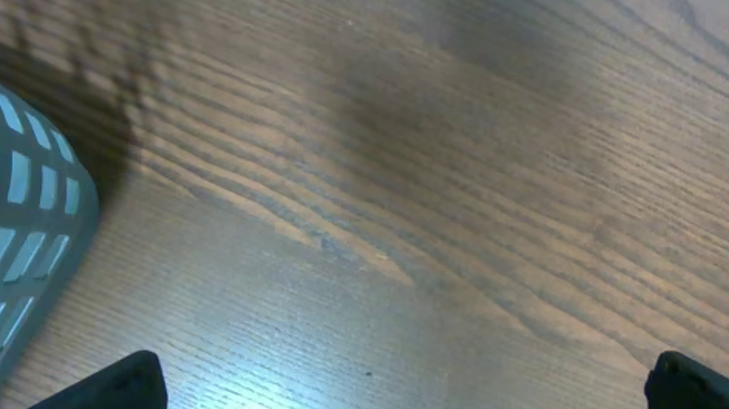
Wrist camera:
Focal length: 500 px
The grey basket located at (2, 209) would fall on which page of a book spread, left or right, if the image is printed as-is?

Left.

In a list sorted by increasing x-coordinate, would an object exactly at the image centre come after or before the grey basket located at (2, 209)?

After.

